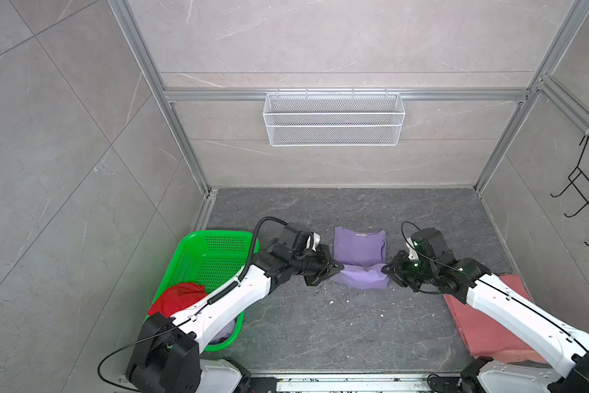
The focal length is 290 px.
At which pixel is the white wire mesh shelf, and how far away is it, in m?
(384, 120), 0.903 m
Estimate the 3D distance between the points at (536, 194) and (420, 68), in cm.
57.2
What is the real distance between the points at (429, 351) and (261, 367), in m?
0.477
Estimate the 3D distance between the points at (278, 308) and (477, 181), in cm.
96.9
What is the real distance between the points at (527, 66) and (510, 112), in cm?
16.3
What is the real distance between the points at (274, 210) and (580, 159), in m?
0.981
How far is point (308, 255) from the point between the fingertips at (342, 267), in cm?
13.1
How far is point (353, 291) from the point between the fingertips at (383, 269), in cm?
17.2
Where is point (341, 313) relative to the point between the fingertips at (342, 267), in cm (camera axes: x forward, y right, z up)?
9.5, 0.3, -16.2
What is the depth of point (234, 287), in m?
0.521
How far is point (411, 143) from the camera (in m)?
1.095
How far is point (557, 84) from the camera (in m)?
0.844
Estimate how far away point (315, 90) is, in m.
0.928
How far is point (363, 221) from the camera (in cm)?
112.0
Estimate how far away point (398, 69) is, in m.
0.885
